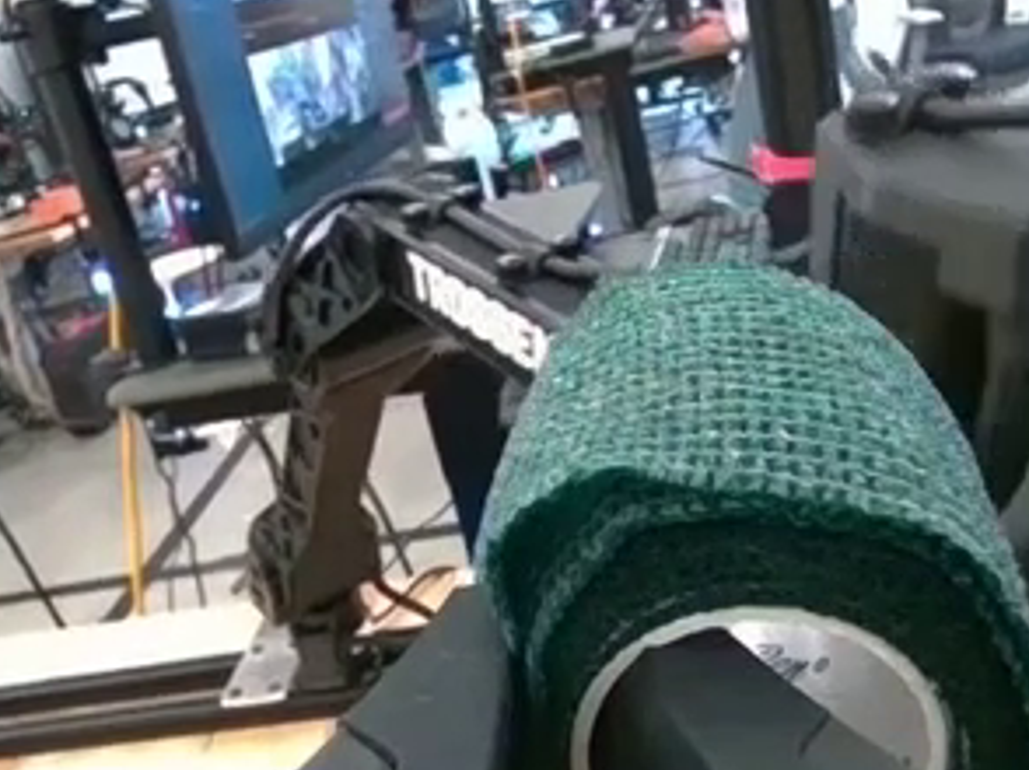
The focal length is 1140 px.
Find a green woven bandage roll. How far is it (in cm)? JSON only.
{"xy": [736, 470], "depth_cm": 8.7}
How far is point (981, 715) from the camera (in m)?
0.087
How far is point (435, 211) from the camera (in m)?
0.433
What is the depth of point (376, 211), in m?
0.454
